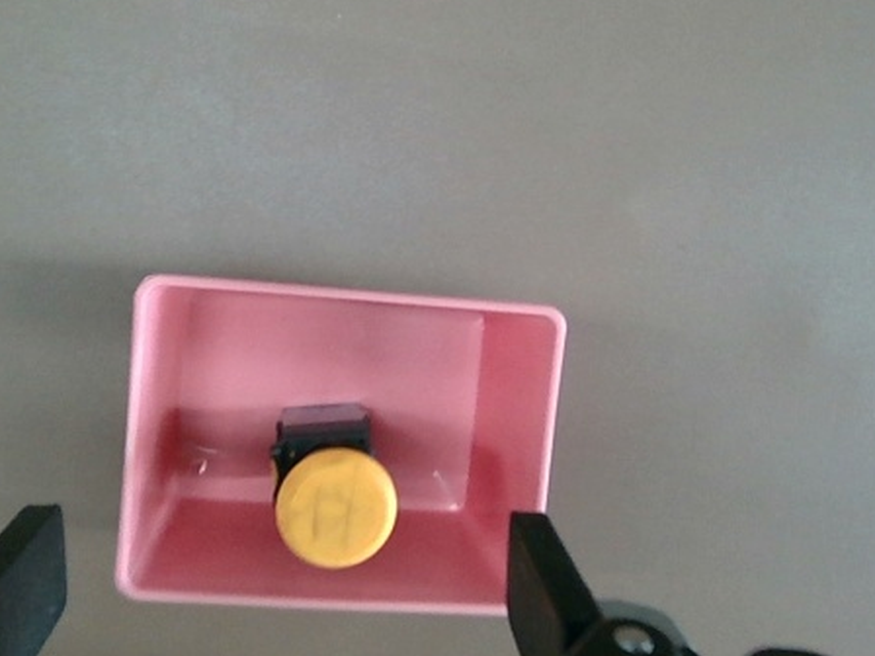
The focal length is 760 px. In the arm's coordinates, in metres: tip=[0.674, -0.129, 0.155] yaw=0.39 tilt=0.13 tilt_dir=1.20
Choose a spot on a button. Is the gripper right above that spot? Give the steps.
Button: pixel (334, 512)
Spot straight below the gripper: (282, 387)
Error right in the picture ≈ 0.015 m
Error up in the picture ≈ -0.024 m
Picture right, in the arm's axes = (cos(yaw), sin(yaw)) = (cos(0.39), sin(0.39)) = (0.925, 0.380)
Picture up, in the arm's axes = (-sin(yaw), cos(yaw)) = (-0.380, 0.925)
Move = error right * picture right + error up * picture up = 0.015 * (0.925, 0.380) + (-0.024) * (-0.380, 0.925) = (0.023, -0.017) m
Target = tip + move = (0.674, -0.129) + (0.023, -0.017) = (0.697, -0.146) m
Distance to move = sqrt(0.023^2 + (-0.017)^2) = 0.029 m
Lined up (within 0.02 m)? 0.029 >= 0.02, so no
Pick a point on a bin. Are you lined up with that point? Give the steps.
Bin: pixel (516, 407)
Spot straight below the gripper: (282, 387)
Error right in the picture ≈ 0.088 m
Error up in the picture ≈ -0.002 m
Picture right, in the arm's axes = (cos(yaw), sin(yaw)) = (cos(0.39), sin(0.39)) = (0.925, 0.380)
Picture up, in the arm's axes = (-sin(yaw), cos(yaw)) = (-0.380, 0.925)
Move = error right * picture right + error up * picture up = 0.088 * (0.925, 0.380) + (-0.002) * (-0.380, 0.925) = (0.082, 0.032) m
Target = tip + move = (0.674, -0.129) + (0.082, 0.032) = (0.756, -0.097) m
Distance to move = sqrt(0.082^2 + 0.032^2) = 0.088 m
Lined up (within 0.02 m)? 0.088 >= 0.02, so no
